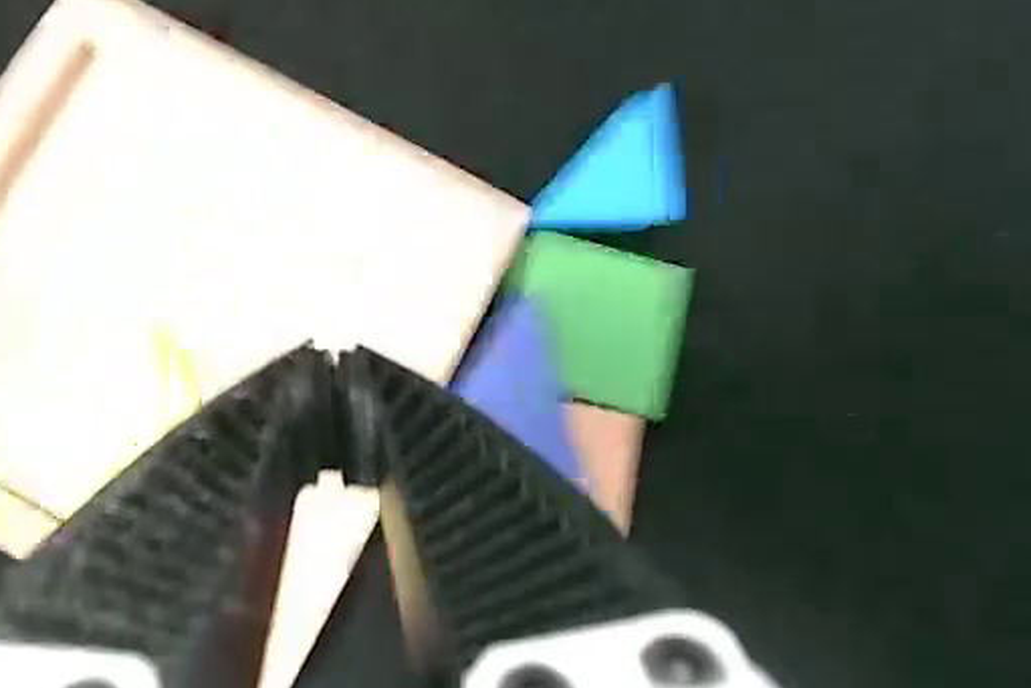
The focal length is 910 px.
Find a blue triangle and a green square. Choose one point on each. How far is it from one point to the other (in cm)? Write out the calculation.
Blue triangle: pixel (622, 182), depth ~ 22.1 cm
Green square: pixel (612, 303), depth ~ 21.4 cm
Gap across the image ~ 2.9 cm
Depth gap = 22.1 - 21.4 = 0.7 cm
Distance = sqrt(gap across the image**2 + depth gap**2) = sqrt(2.9**2 + 0.7**2) = 3.0 cm
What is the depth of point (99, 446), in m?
0.208
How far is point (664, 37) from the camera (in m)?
0.239
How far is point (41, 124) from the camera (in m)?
0.224
